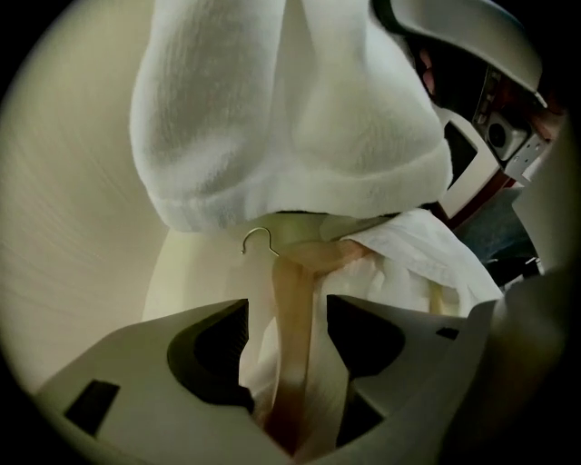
What distance is the spot at (162, 267) from the camera at? (in centimeters)
Answer:
Its depth is about 14.3 cm.
How far does the spot at (357, 308) lie from the point of view of this shot? (in centimeters)
Answer:
The spot at (357, 308) sits about 6.0 cm away.
Estimate, in the real 3D scene, the distance from the spot at (225, 315) to the spot at (383, 314). (in centimeters)
Answer:
Around 7.4 cm, point to point.
